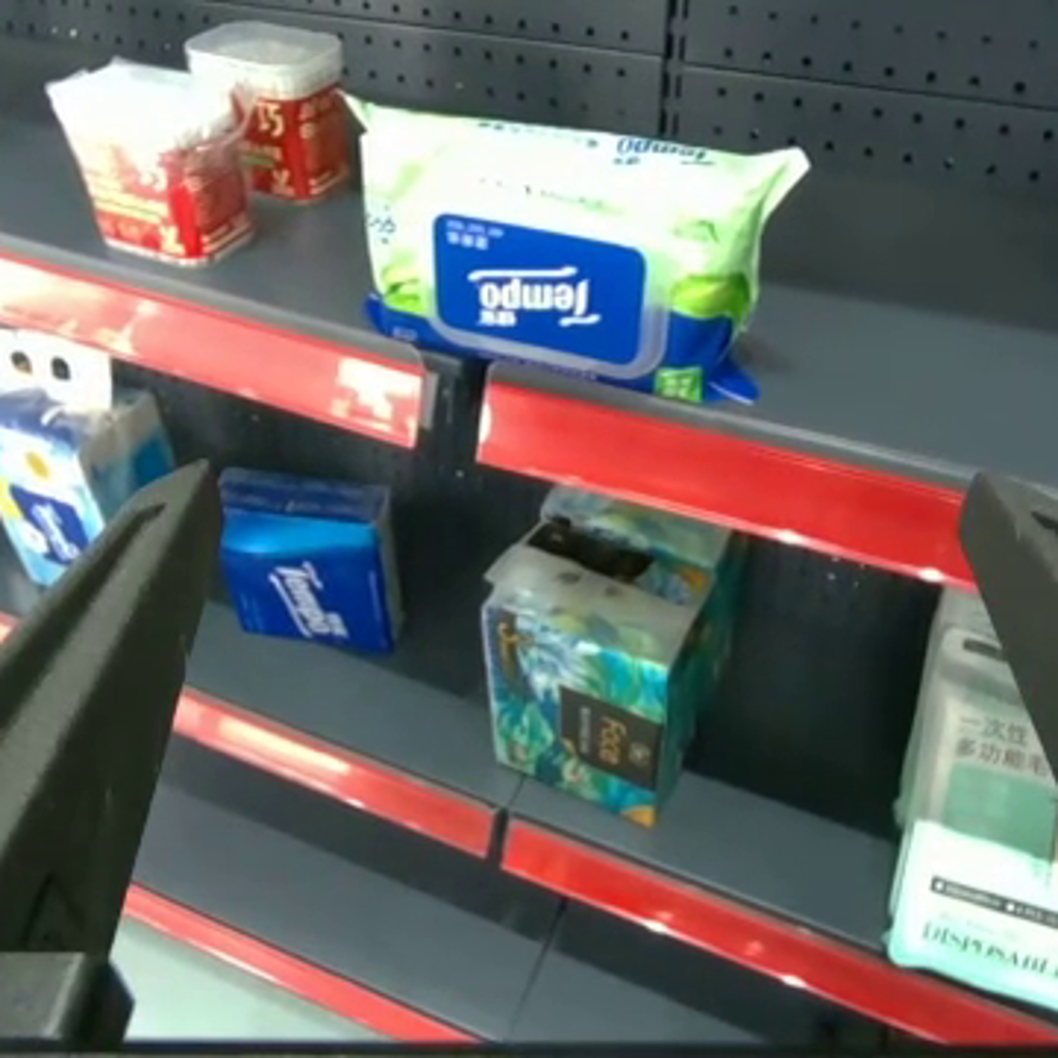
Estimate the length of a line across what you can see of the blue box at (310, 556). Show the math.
True span ≈ 13.0 cm
Edge pixels: (300, 636), (320, 479)
Apparent span = √((320 - 300)² + (636 - 479)²) = 158 px
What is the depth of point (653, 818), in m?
0.686
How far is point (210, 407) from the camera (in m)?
0.937
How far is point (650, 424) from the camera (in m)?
0.426
